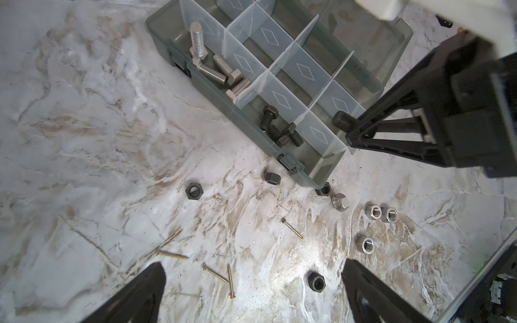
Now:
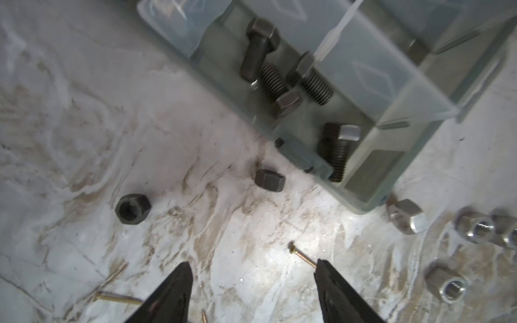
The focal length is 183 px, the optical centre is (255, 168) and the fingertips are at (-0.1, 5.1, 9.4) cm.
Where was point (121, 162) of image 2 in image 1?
[189, 165]
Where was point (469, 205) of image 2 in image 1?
[370, 200]
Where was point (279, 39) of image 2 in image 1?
[278, 114]
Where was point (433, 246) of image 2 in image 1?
[356, 223]
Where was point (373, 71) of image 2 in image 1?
[319, 131]
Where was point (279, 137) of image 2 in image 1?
[282, 152]
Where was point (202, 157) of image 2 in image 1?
[236, 165]
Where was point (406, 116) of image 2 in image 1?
[333, 150]
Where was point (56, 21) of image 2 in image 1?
[166, 91]
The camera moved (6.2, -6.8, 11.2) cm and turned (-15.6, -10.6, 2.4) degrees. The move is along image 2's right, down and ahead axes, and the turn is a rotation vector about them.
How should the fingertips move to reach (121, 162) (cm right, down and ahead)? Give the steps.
Same point in image 1: (189, 165)
Lens distortion: small
Corrected for the turn = (189, 165) rotated by (15.6, 10.6, -2.4) degrees = (222, 117)
Shift in x = 222 − 121 = 101 px
Pixels from centre = 222 − 255 = -33 px
Depth = (focal length × move right − pixels from centre × move ahead) / shift = (183 × 6.2 − (-33) × 11.2) / 101 = (1134.6 − (-369.6)) / 101 = 1504.2 / 101 = 14.9 cm
Right of the camera = (x − centre x) × depth / focal length = (121 − 255) × 14.9 / 183 = -10.9 cm
Down from the camera = (y − centre y) × depth / focal length = (162 − 168) × 14.9 / 183 = -0.5 cm
Offset = (right, down, depth) − fingertips = (-10.9, -0.5, 14.9) − (-0.1, 5.1, 9.4) = (-10.8, -5.6, 5.5) cm
Would the fingertips close on that exact spot? no
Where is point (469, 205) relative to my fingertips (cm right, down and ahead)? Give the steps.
Same point in image 1: (370, 200)
Lens distortion: small
Corrected for the turn = (370, 200) rotated by (15.6, 10.6, -2.4) degrees = (423, 144)
Shift in y = 144 − 205 = -61 px
Pixels from centre = 144 − 168 = -24 px
Depth = (focal length × move down − pixels from centre × move ahead) / shift = (183 × (-6.8) − (-24) × 11.2) / (-61) = (-1244.4 − (-268.8)) / (-61) = -975.6 / (-61) = 16.0 cm
Right of the camera ≈ 18.8 cm
Down from the camera ≈ 2.9 cm
Offset = (right, down, depth) − fingertips = (18.8, 2.9, 16.0) − (-0.1, 5.1, 9.4) = (18.9, -2.2, 6.6) cm
Would the fingertips close on that exact spot? no
